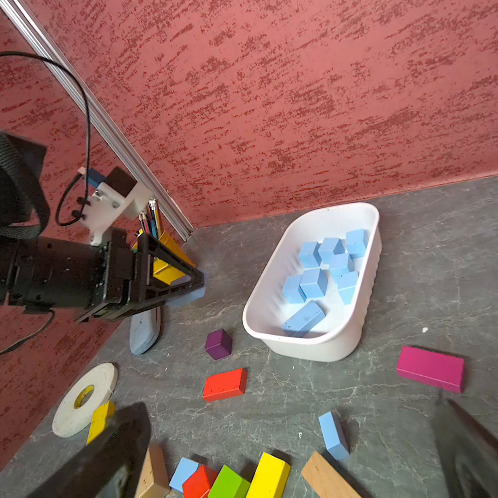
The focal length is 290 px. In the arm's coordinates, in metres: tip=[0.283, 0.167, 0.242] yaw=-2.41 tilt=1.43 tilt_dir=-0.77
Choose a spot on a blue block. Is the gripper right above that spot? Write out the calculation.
Blue block: pixel (329, 422)
Going straight down, the gripper lands: below the picture
Error right in the picture ≈ -0.055 m
Error up in the picture ≈ 0.100 m
Picture right, in the arm's axes = (cos(yaw), sin(yaw)) = (cos(-2.41), sin(-2.41)) = (-0.744, -0.668)
Picture up, in the arm's axes = (-sin(yaw), cos(yaw)) = (0.668, -0.744)
Move = error right × picture right + error up × picture up = -0.055 × (-0.744, -0.668) + 0.100 × (0.668, -0.744) = (0.108, -0.038) m
Target = tip + move = (0.283, 0.167) + (0.108, -0.038) = (0.391, 0.129) m
Length of the move = √(0.108² + (-0.038)²) = 0.114 m
Lined up (within 0.02 m)? 0.114 ≥ 0.02, so no
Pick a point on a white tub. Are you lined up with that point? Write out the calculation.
White tub: pixel (332, 339)
Going straight down, the gripper lands: below the picture
Error right in the picture ≈ -0.032 m
Error up in the picture ≈ 0.170 m
Picture right, in the arm's axes = (cos(yaw), sin(yaw)) = (cos(-2.41), sin(-2.41)) = (-0.744, -0.668)
Picture up, in the arm's axes = (-sin(yaw), cos(yaw)) = (0.668, -0.744)
Move = error right × picture right + error up × picture up = -0.032 × (-0.744, -0.668) + 0.170 × (0.668, -0.744) = (0.137, -0.105) m
Target = tip + move = (0.283, 0.167) + (0.137, -0.105) = (0.420, 0.062) m
Length of the move = √(0.137² + (-0.105)²) = 0.173 m
Lined up (within 0.02 m)? 0.173 ≥ 0.02, so no
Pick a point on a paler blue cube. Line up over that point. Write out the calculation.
Paler blue cube: pixel (314, 279)
Going straight down, the gripper lands: below the picture
Error right in the picture ≈ -0.052 m
Error up in the picture ≈ 0.297 m
Picture right, in the arm's axes = (cos(yaw), sin(yaw)) = (cos(-2.41), sin(-2.41)) = (-0.744, -0.668)
Picture up, in the arm's axes = (-sin(yaw), cos(yaw)) = (0.668, -0.744)
Move = error right × picture right + error up × picture up = -0.052 × (-0.744, -0.668) + 0.297 × (0.668, -0.744) = (0.237, -0.186) m
Target = tip + move = (0.283, 0.167) + (0.237, -0.186) = (0.520, -0.019) m
Length of the move = √(0.237² + (-0.186)²) = 0.301 m
Lined up to begin with (within 0.02 m)? 0.301 ≥ 0.02, so no
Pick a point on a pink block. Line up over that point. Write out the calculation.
Pink block: pixel (430, 367)
Going straight down, the gripper lands: below the picture
Error right in the picture ≈ 0.054 m
Error up in the picture ≈ 0.135 m
Picture right, in the arm's axes = (cos(yaw), sin(yaw)) = (cos(-2.41), sin(-2.41)) = (-0.744, -0.668)
Picture up, in the arm's axes = (-sin(yaw), cos(yaw)) = (0.668, -0.744)
Move = error right × picture right + error up × picture up = 0.054 × (-0.744, -0.668) + 0.135 × (0.668, -0.744) = (0.050, -0.137) m
Target = tip + move = (0.283, 0.167) + (0.050, -0.137) = (0.333, 0.030) m
Length of the move = √(0.050² + (-0.137)²) = 0.146 m
Lined up to begin with (within 0.02 m)? 0.146 ≥ 0.02, so no
